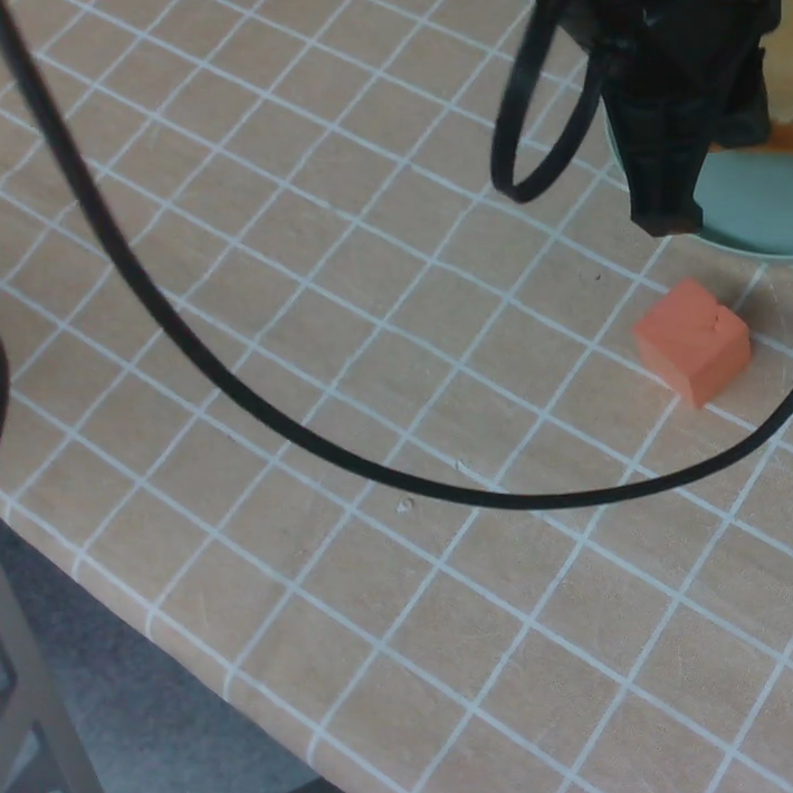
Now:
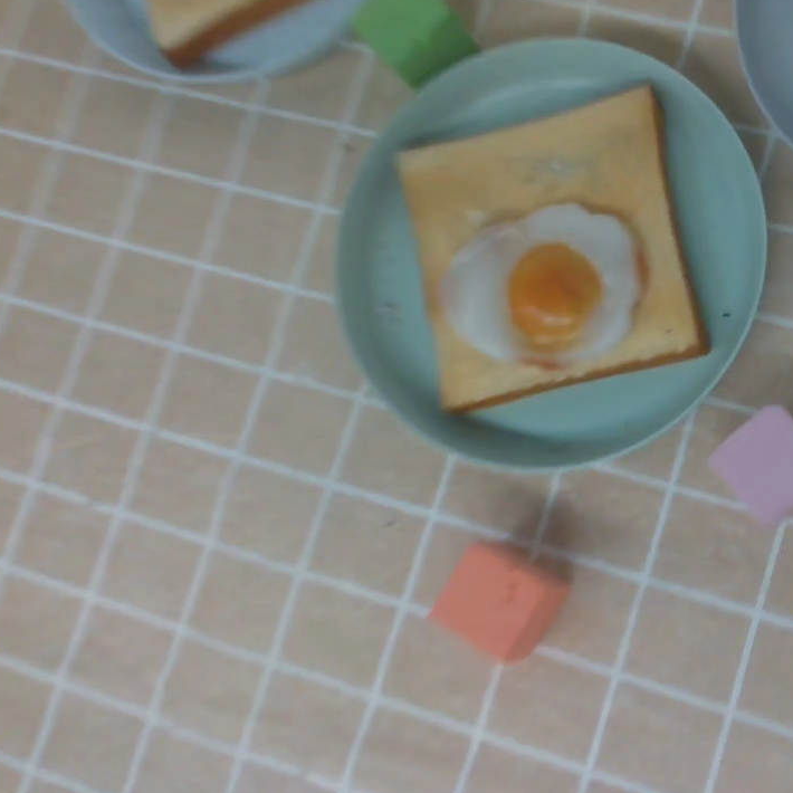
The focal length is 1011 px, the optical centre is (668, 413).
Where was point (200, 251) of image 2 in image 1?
[490, 40]
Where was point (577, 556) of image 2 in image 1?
[763, 337]
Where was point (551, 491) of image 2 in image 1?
[752, 279]
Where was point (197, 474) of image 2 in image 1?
[435, 205]
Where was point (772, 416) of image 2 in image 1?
out of view
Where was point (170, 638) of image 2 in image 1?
[370, 329]
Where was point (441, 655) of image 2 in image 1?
[616, 392]
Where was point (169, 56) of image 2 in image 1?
out of view
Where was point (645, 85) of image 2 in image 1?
out of view
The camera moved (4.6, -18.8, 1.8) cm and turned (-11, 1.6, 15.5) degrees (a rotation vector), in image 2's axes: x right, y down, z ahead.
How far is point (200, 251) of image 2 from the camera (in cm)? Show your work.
Match in image 1: (490, 40)
Lens distortion: small
Corrected for the turn = (490, 40) rotated by (11, -1.6, -15.5) degrees = (313, -127)
Disparity in y = -127 − 251 = -378 px
Pixels from centre = -127 − 413 = -540 px
Depth = (focal length × move down − pixels from centre × move ahead) ÷ disparity = (1011 × (-18.8) − (-540) × 1.8) ÷ (-378) = (-19006.8 − (-972)) ÷ (-378) = -18034.8 ÷ (-378) = 47.7 cm
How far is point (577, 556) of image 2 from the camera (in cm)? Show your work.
Match in image 1: (763, 337)
Lens distortion: small
Corrected for the turn = (763, 337) rotated by (11, -1.6, -15.5) degrees = (686, 119)
Disparity in y = 119 − 556 = -437 px
Pixels from centre = 119 − 413 = -294 px
Depth = (focal length × move down − pixels from centre × move ahead) ÷ disparity = (1011 × (-18.8) − (-294) × 1.8) ÷ (-437) = (-19006.8 − (-529.2)) ÷ (-437) = -18477.6 ÷ (-437) = 42.3 cm
